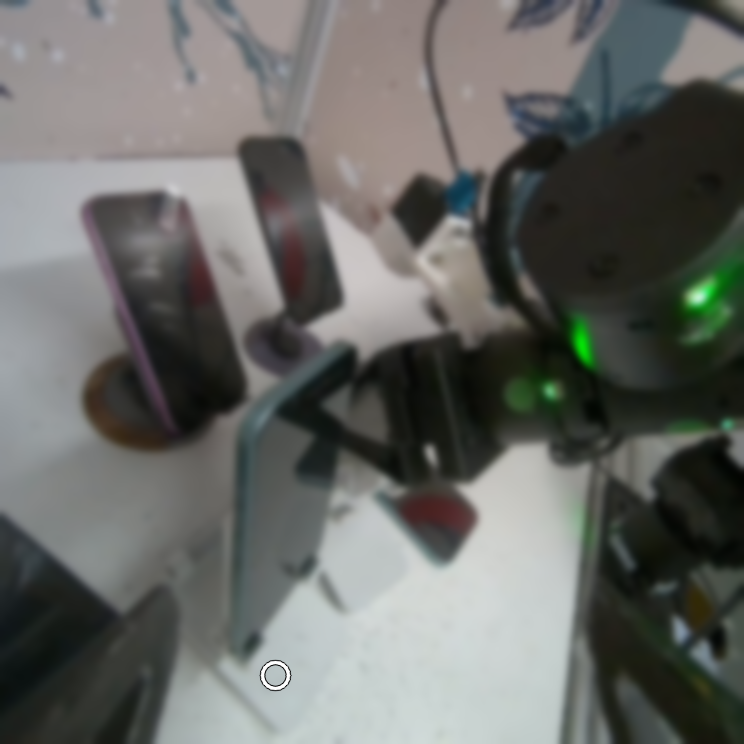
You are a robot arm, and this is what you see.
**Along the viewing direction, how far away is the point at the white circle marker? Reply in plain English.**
Around 0.233 m.

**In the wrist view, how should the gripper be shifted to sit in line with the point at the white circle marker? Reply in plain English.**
About 0.056 m left and 0.162 m down.

